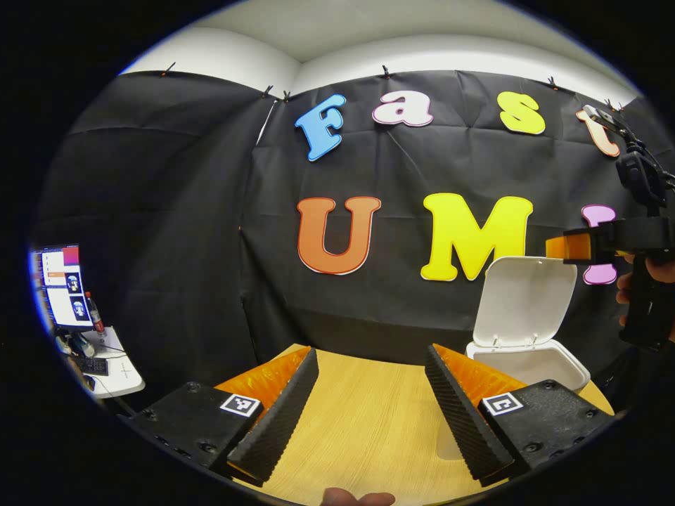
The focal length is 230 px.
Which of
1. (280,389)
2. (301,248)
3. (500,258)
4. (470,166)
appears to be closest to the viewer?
(280,389)

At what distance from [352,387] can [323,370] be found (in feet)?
0.400

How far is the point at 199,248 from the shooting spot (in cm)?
68.0

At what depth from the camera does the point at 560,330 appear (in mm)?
407

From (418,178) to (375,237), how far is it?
267 millimetres

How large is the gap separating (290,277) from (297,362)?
2.384 ft

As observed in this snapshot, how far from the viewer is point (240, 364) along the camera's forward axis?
761mm

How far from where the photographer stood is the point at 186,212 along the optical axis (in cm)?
63.5

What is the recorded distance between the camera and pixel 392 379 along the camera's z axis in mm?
559

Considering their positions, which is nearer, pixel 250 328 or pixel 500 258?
pixel 500 258

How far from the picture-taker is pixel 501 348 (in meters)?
0.289

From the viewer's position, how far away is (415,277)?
0.656 m

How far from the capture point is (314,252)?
0.799 metres

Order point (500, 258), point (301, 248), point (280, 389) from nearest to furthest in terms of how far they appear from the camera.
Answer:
point (280, 389), point (500, 258), point (301, 248)

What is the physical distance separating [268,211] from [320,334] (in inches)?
21.92

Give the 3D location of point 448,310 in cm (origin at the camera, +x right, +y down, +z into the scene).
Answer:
(33.7, 20.7, 61.3)

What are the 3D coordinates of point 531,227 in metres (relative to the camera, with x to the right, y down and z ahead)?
(0.589, -0.096, 0.499)

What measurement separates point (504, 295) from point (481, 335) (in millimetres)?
96

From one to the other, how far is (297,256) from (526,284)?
727 millimetres

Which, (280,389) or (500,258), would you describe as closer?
(280,389)

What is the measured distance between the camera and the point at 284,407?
0.249ft

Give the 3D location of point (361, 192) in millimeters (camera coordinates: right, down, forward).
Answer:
(79, -240, 751)

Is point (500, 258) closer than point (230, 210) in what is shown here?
Yes
